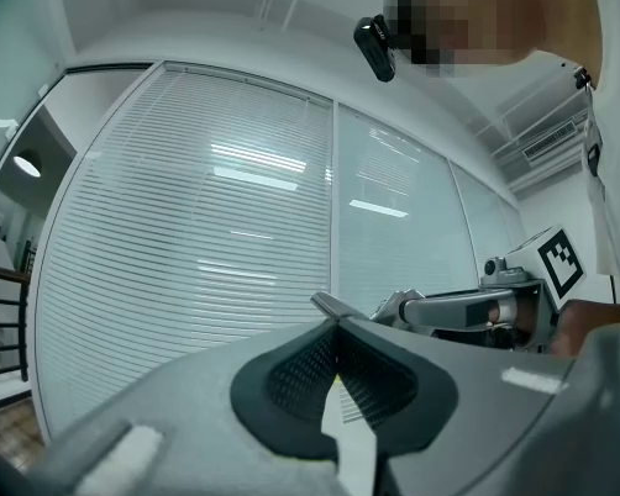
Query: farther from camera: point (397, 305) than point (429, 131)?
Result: No
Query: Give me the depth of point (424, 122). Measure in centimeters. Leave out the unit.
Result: 124.6
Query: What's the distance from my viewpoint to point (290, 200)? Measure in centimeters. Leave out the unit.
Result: 71.3
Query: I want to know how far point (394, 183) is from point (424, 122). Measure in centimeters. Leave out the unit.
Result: 98.6
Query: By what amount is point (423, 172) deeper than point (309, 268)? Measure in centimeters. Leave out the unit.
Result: 36.6
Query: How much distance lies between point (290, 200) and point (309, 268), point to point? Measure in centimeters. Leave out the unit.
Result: 27.3
